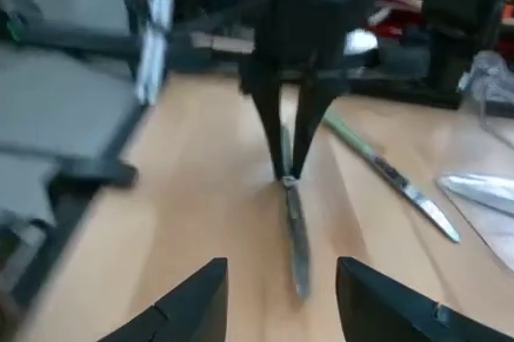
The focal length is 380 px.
Q1. Looking down the gripper's axis, how far ahead of the tips is the blade at [295, 247]? Give it in inches. A rough figure will do. Return JSON.
A1. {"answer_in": 5}

Q2. does the gripper need to shift right to line up with the blade at [295, 247]
Return JSON.
A2. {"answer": true}

